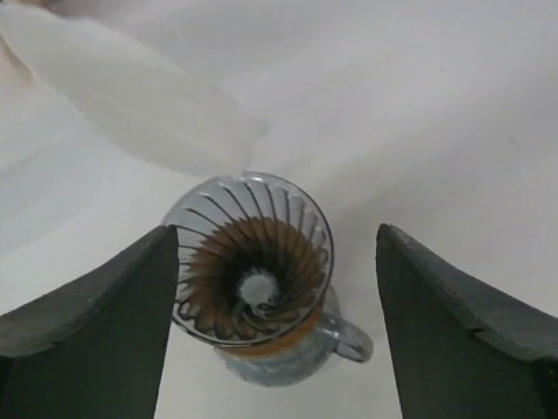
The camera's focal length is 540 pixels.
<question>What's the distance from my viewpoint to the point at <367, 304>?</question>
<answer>46.6 cm.</answer>
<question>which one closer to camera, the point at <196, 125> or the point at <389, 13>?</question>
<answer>The point at <196, 125>.</answer>
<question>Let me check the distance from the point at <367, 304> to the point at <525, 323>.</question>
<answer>39.1 cm.</answer>
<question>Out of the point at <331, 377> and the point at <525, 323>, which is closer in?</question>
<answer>The point at <525, 323>.</answer>
